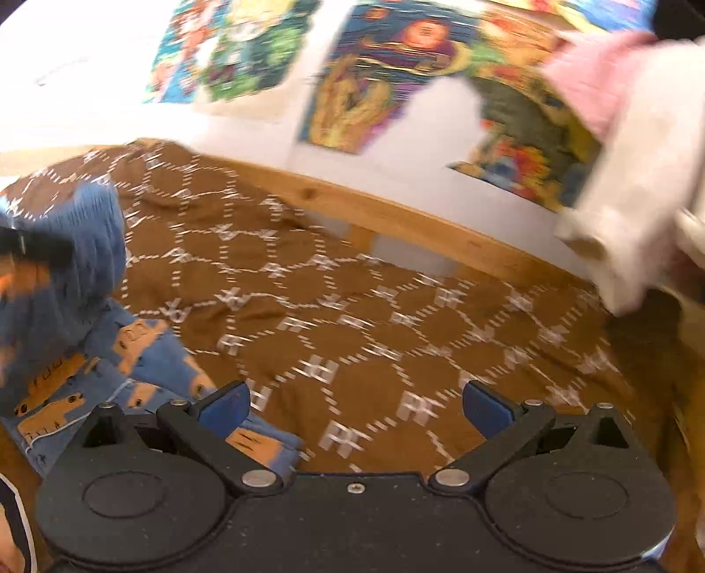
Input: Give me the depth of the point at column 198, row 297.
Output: 14.3 inches
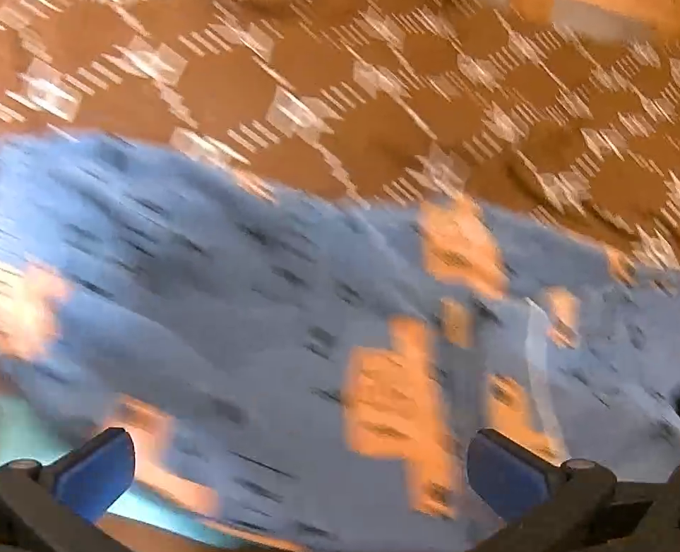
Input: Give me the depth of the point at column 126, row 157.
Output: 9.0 inches
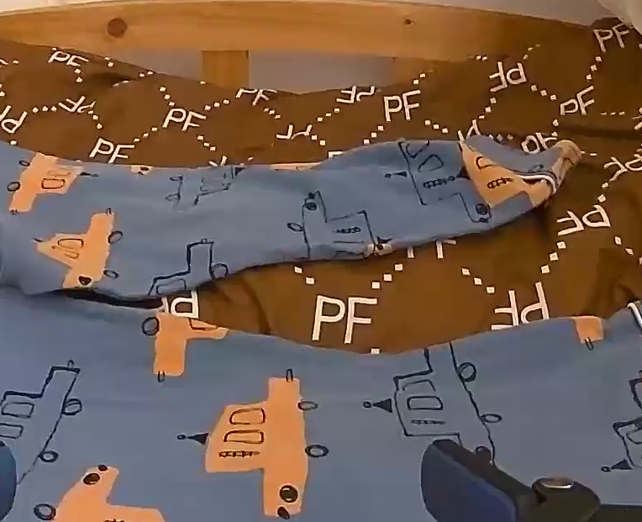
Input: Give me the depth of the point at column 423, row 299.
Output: 13.6 inches
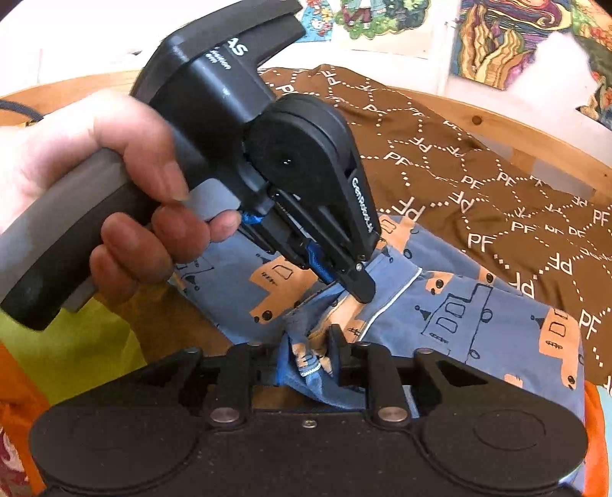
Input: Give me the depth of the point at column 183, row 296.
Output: 7.5 inches
